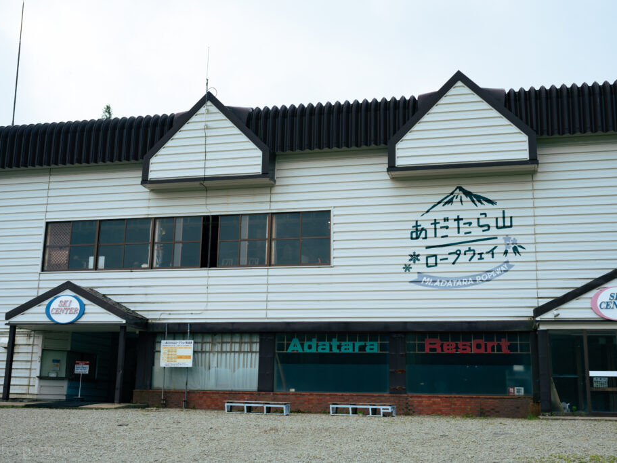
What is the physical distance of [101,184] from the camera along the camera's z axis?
2328 cm

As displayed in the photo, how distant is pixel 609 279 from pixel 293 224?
356 inches

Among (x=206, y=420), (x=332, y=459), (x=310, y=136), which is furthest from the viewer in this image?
(x=310, y=136)

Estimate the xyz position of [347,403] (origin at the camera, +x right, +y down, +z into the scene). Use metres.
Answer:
(1.11, 4.88, 19.94)

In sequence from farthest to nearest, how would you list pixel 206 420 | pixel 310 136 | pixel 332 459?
pixel 310 136
pixel 206 420
pixel 332 459

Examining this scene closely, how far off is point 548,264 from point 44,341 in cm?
1588

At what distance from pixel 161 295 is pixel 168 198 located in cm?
315

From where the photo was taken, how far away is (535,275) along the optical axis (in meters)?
19.7

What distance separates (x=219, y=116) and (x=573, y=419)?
1338cm

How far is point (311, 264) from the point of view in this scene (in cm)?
2125

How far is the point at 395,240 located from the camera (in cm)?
2076

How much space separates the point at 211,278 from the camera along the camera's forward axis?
71.5 ft

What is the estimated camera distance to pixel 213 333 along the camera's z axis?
21503 millimetres

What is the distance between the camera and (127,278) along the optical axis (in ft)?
73.4

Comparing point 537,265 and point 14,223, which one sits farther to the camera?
point 14,223

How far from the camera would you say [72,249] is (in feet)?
76.1

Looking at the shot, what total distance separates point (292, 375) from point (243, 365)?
1.56 meters

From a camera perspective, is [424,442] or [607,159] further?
[607,159]

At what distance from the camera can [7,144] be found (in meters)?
23.7

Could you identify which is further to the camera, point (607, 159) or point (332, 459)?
point (607, 159)

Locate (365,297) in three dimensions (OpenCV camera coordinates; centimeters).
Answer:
(167, 194, 2062)

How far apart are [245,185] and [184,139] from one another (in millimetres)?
2442

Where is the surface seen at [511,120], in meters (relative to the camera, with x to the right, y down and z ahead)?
(5.72, -3.14, 19.95)
